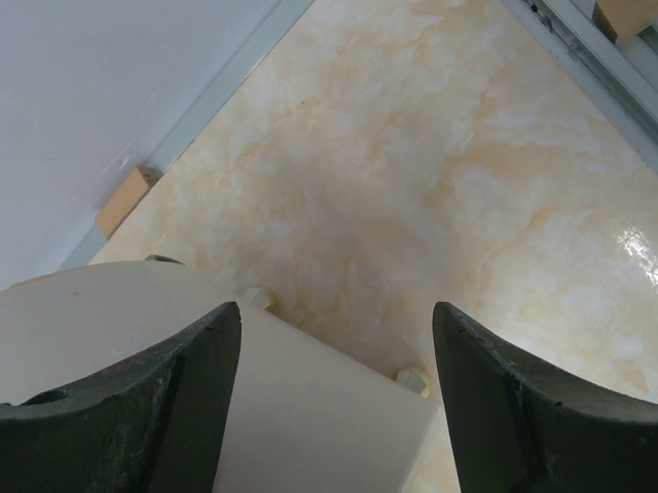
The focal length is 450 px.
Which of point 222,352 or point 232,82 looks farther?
point 232,82

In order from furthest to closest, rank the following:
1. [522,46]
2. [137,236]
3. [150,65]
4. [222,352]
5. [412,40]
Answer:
[137,236]
[150,65]
[412,40]
[522,46]
[222,352]

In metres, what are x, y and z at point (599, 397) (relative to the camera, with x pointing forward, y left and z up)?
(0.072, -0.046, -0.026)

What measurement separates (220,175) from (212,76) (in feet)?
0.264

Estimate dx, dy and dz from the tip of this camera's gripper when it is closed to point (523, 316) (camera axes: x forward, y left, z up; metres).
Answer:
(0.110, -0.113, -0.020)

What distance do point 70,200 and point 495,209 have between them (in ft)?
1.149

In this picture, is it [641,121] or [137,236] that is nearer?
[641,121]

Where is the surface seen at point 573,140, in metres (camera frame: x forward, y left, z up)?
(0.241, -0.136, 0.059)

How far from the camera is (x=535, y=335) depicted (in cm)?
25.7

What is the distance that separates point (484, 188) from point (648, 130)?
0.089m

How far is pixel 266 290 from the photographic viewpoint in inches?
13.38

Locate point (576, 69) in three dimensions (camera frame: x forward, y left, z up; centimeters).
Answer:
(24.2, -13.9, 10.0)

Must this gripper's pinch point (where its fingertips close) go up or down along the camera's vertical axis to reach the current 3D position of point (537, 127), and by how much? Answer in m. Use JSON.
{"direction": "up", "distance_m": 0.089}

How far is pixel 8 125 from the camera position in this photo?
29.4 cm

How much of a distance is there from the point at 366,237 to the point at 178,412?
21.8 cm

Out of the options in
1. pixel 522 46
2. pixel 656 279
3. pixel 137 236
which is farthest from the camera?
pixel 137 236

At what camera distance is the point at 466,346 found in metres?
0.109

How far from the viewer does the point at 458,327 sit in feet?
0.388

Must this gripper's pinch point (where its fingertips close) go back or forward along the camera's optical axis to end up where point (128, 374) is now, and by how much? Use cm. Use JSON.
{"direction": "back", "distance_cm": 6.1}

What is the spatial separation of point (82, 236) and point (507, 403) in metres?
0.452

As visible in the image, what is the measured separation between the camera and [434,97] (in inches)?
10.77

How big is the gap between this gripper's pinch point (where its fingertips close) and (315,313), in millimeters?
176

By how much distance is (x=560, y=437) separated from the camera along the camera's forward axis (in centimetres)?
6.1

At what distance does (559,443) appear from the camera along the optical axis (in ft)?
0.201

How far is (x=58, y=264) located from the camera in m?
0.461

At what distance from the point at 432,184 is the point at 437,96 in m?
0.054
